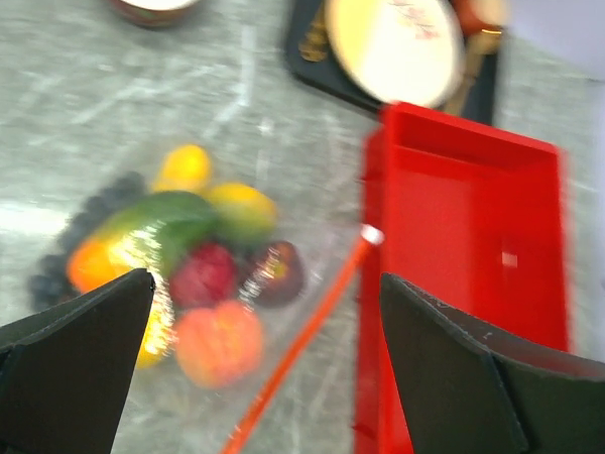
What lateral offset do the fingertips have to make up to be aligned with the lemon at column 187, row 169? Something like 8 centimeters to the left.
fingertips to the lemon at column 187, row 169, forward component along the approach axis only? The lemon at column 187, row 169: 19 centimeters.
